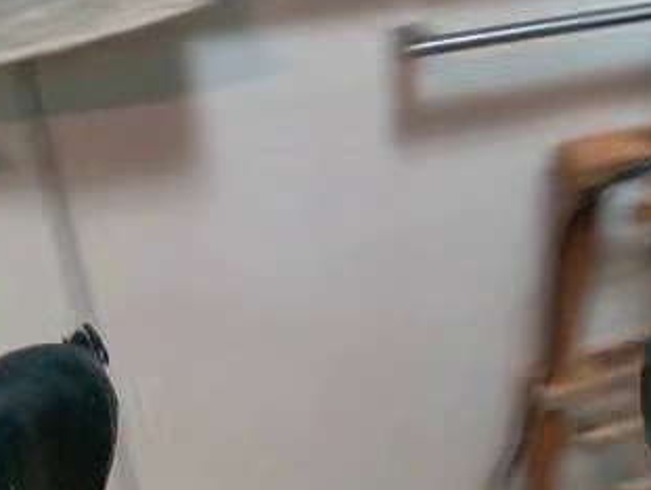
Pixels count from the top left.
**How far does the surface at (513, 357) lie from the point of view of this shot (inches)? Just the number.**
23.4

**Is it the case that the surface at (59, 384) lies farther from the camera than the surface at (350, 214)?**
No

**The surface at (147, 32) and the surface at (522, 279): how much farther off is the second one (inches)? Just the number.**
6.1

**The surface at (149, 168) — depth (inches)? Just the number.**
17.3

